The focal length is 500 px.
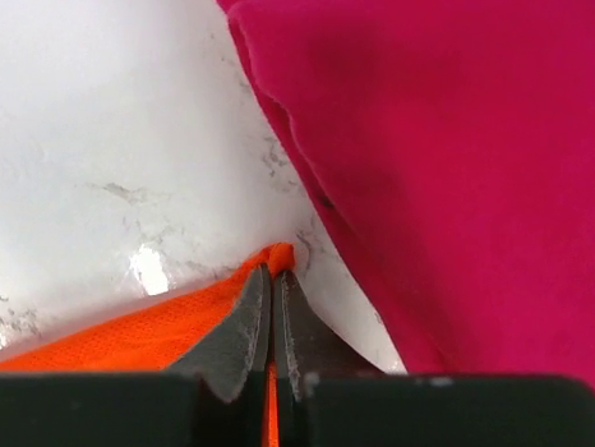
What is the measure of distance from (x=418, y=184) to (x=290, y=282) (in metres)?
0.045

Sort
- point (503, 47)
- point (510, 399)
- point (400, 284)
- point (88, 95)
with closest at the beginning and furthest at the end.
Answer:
point (510, 399)
point (503, 47)
point (400, 284)
point (88, 95)

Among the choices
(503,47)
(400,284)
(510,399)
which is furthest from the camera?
(400,284)

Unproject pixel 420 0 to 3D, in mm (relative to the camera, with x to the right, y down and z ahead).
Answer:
(22, -41, 90)

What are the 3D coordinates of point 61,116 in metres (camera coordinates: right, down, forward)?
(-0.071, -0.032, 0.146)

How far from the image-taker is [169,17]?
0.140m

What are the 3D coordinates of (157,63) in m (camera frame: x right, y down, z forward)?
(-0.041, -0.047, 0.143)

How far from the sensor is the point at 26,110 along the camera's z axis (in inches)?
5.74

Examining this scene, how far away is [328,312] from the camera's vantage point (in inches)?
6.21

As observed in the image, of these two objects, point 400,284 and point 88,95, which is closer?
point 400,284

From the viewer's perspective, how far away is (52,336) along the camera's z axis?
161 mm

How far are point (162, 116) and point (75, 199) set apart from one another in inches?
1.49

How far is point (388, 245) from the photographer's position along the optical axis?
0.112 metres

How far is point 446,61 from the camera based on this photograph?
0.319ft

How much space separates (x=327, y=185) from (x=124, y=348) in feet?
0.309

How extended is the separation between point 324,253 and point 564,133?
0.072 metres

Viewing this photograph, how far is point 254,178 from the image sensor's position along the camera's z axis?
0.490ft

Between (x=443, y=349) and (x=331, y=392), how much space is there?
101 mm

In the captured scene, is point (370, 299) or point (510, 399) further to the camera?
point (370, 299)

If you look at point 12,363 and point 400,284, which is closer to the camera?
point 400,284

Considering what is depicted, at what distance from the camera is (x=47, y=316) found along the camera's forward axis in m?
0.159

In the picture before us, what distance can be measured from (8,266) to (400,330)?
0.123 meters

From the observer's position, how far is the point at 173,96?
145 mm
